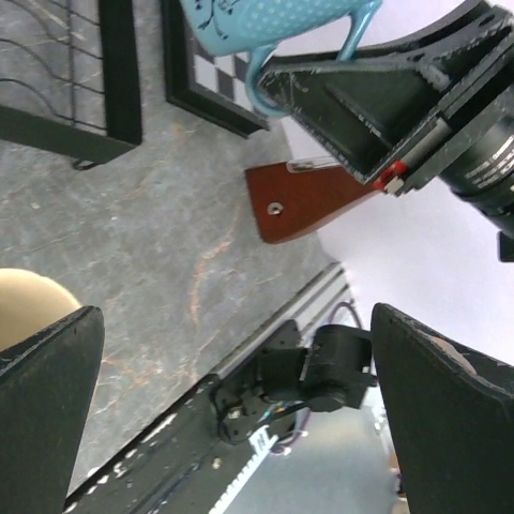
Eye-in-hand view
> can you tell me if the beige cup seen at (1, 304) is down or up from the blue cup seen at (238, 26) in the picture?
Down
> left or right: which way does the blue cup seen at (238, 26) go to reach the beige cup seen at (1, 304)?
Left
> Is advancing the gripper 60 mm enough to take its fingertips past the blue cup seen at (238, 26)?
No
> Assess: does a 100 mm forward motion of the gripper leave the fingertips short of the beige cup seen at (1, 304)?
No
